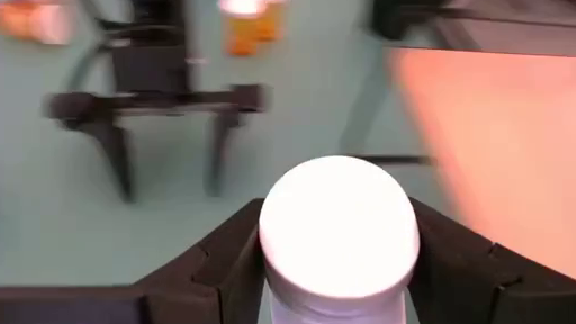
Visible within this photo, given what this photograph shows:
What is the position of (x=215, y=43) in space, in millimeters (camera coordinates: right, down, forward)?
(-95, -156, 475)

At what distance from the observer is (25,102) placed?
0.38 m

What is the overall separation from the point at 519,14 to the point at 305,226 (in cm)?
302.9

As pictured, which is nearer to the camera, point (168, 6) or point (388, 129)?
point (168, 6)

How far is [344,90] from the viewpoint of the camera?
455 millimetres

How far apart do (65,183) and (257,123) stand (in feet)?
0.63

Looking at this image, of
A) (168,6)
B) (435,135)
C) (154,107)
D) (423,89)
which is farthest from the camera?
(154,107)

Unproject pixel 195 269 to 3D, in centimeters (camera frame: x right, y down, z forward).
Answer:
(-1.6, 1.9, 6.4)

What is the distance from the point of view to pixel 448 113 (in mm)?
231

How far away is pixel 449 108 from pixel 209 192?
0.22 meters

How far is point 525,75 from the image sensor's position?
0.890 feet

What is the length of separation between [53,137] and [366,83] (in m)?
0.36

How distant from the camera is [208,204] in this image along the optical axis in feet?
1.10

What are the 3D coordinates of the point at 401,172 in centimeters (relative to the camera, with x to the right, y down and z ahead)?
(12.1, 1.1, 38.8)

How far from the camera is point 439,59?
270 mm

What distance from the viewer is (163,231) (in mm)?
315

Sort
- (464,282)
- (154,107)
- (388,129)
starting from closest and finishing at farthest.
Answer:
(464,282)
(154,107)
(388,129)

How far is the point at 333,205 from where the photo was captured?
0.279 ft

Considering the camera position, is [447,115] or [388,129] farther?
[388,129]

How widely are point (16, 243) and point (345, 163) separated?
1.019 feet

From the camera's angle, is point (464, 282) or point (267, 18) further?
point (267, 18)

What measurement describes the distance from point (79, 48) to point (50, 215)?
0.22m

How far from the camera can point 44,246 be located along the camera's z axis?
0.29 metres
